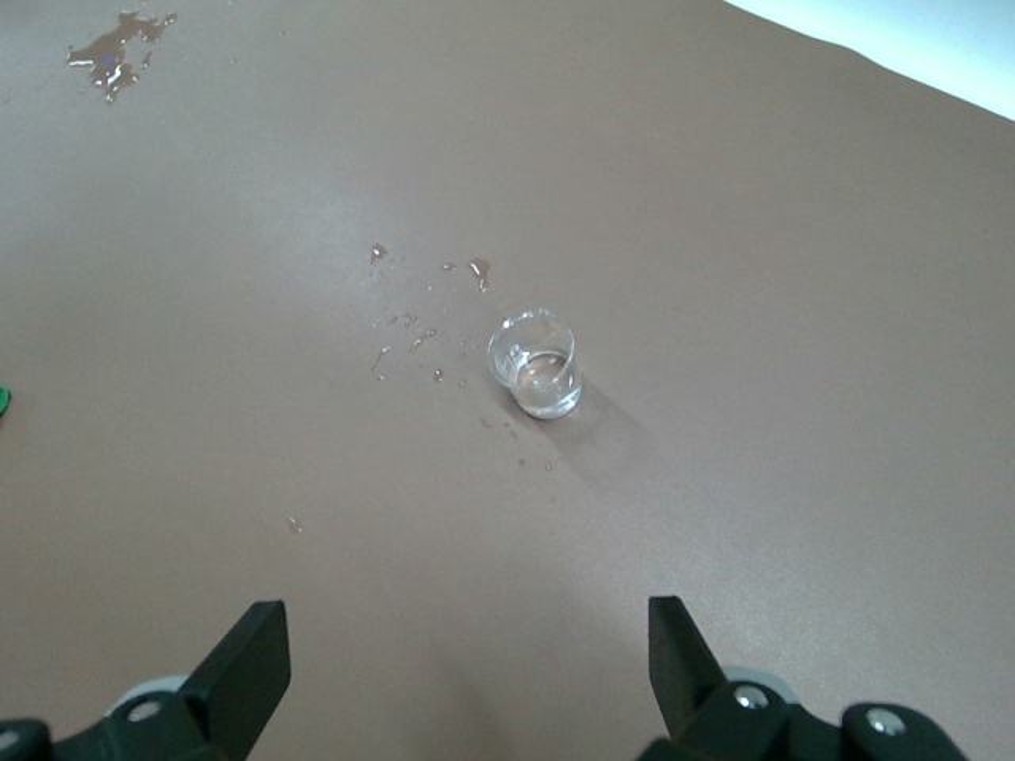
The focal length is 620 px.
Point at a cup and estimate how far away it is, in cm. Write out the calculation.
Position in the image: (530, 352)
Edges: (509, 391), (572, 335)
Span in the image = √((572 - 509)² + (391 - 335)²) = 84 px
Physical span ≈ 5.7 cm
Distance = focal length × physical span / span in the image = 620 × 5.7 / 84 = 42.1 cm
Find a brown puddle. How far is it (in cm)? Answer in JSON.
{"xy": [111, 72], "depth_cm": 66.9}
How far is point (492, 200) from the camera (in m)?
0.475
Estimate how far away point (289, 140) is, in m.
0.558
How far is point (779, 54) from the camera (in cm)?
45.8
